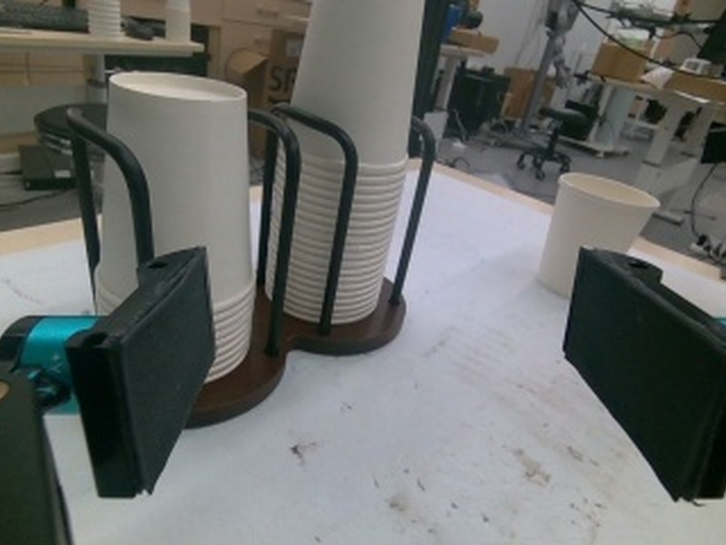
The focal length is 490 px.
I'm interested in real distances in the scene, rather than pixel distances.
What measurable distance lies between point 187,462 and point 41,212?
185.9 cm

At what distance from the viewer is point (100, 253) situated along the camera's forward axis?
0.707 ft

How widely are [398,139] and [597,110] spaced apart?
473.8 cm

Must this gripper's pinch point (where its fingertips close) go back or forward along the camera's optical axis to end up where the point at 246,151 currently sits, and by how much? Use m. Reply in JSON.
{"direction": "forward", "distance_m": 0.096}

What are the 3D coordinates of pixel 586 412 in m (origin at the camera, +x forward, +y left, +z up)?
(0.292, -0.131, -0.082)

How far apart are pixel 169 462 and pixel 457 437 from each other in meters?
0.140

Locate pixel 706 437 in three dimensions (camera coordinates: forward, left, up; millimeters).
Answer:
(66, -45, -22)

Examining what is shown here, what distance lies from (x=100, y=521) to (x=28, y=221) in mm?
1806

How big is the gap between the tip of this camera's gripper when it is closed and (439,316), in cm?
24.8

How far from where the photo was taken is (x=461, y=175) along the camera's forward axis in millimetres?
742

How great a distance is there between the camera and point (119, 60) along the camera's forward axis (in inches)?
70.84

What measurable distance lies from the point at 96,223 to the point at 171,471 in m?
0.116

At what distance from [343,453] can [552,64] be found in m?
4.879

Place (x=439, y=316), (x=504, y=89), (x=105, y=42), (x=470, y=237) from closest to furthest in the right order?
(x=439, y=316) < (x=470, y=237) < (x=105, y=42) < (x=504, y=89)

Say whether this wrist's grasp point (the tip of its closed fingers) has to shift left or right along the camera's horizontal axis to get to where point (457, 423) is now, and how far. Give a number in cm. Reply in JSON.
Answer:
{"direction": "right", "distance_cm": 4.4}

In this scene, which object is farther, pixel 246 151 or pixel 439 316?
pixel 439 316

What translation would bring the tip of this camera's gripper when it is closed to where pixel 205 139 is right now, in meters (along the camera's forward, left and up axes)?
(0.072, 0.066, 0.058)

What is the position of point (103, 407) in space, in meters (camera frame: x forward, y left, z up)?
(0.066, 0.036, -0.019)

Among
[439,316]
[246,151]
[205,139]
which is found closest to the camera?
[205,139]

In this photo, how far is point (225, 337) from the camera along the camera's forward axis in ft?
0.753

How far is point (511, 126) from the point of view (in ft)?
14.795

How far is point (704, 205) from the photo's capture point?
3.480 m

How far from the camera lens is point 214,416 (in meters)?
0.228

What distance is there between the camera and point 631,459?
26.4cm

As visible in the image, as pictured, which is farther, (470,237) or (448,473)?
(470,237)

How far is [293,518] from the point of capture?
19.8cm

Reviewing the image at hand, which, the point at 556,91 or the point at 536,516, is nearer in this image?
the point at 536,516
